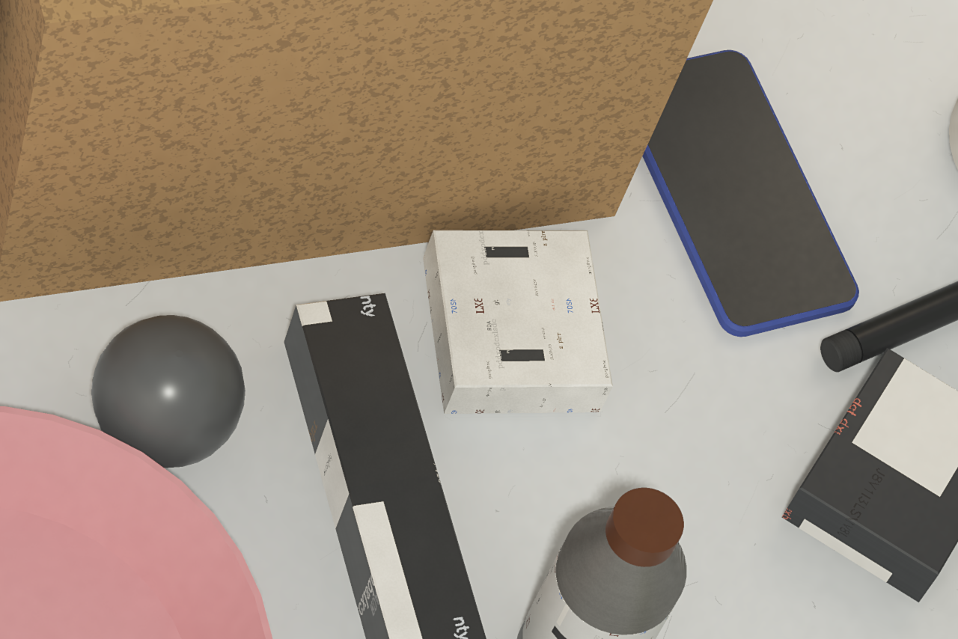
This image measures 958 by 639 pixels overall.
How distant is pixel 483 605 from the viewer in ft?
5.285

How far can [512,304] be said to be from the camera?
5.452 feet

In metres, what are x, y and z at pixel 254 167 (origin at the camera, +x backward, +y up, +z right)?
(-1.596, 0.066, -0.098)

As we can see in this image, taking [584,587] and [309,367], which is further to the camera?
[309,367]

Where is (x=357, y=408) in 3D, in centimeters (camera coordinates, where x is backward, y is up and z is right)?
(-160.7, -3.9, -5.3)

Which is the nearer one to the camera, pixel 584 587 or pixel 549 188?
pixel 584 587

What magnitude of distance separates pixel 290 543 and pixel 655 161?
276 mm

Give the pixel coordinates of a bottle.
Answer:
(614,573)

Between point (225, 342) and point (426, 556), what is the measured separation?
12.8cm

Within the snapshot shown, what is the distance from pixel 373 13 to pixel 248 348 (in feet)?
0.678

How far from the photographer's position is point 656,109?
5.416ft

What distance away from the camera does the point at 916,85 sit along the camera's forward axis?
1.807 meters

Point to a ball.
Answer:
(169, 390)

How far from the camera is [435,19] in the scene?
60.24 inches

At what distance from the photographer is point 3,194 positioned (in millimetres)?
1578

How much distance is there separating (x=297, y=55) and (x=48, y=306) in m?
0.195

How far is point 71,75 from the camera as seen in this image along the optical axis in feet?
4.886

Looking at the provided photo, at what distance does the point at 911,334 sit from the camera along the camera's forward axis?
5.631ft
